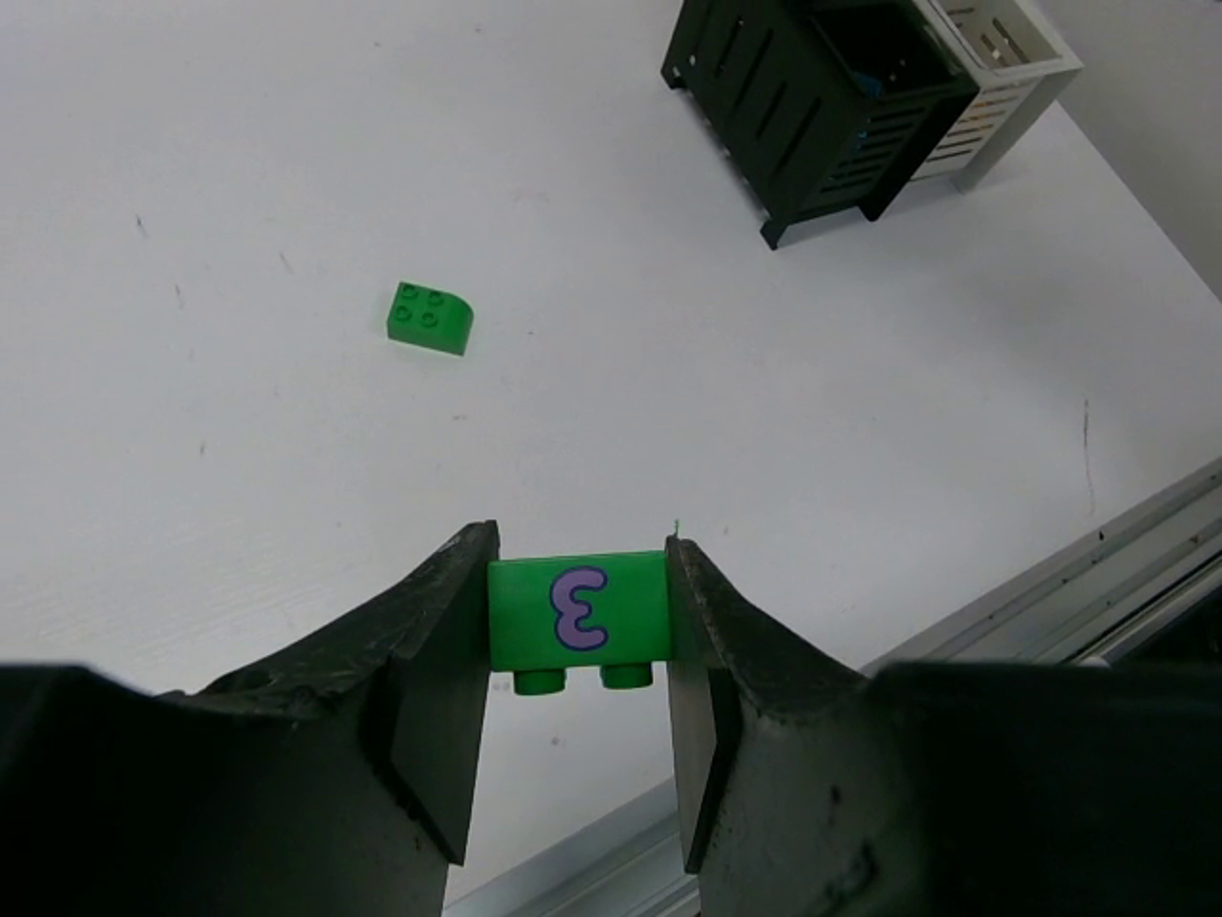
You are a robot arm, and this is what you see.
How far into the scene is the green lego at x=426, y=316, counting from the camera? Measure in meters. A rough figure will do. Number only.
0.45
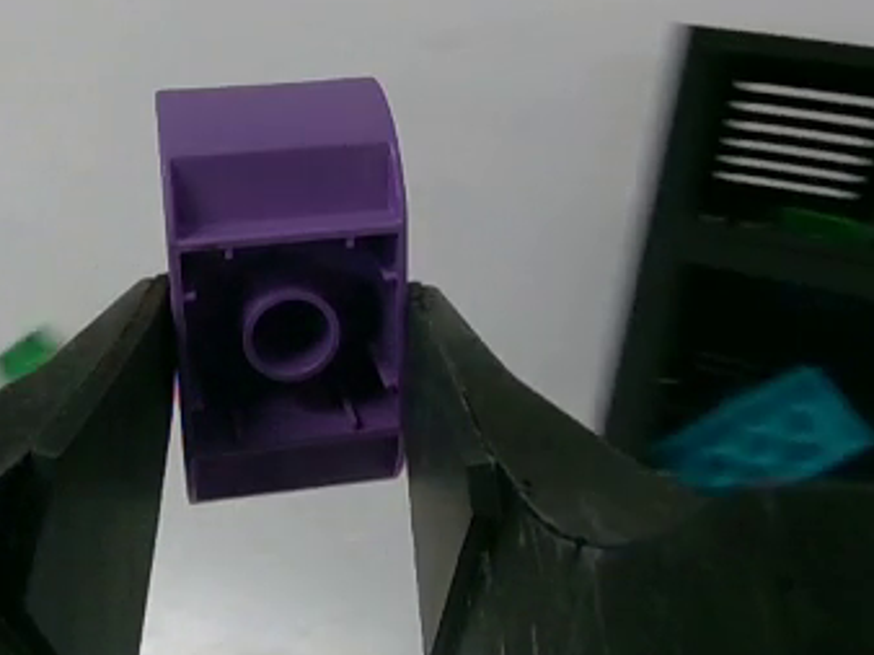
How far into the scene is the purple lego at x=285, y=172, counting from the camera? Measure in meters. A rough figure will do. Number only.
0.13
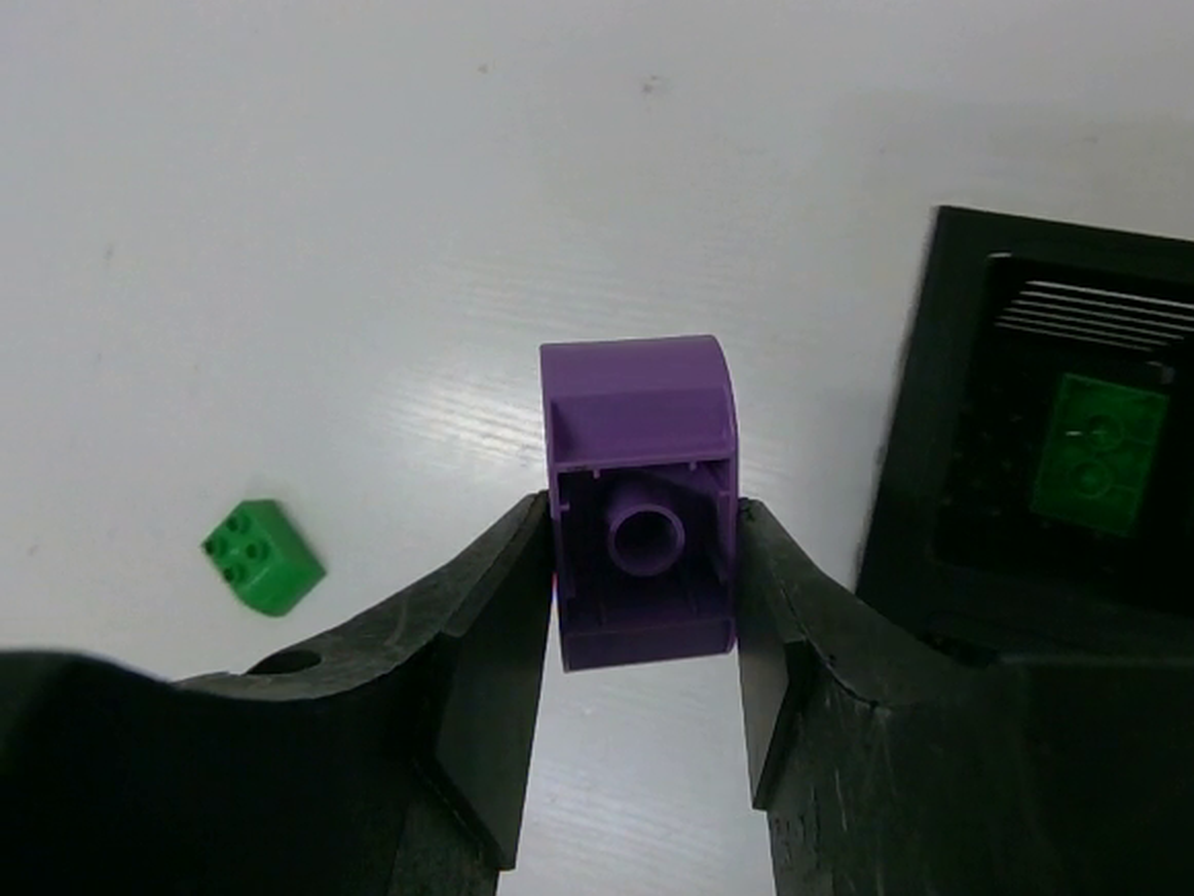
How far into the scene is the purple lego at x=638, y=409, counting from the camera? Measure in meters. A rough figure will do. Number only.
0.14
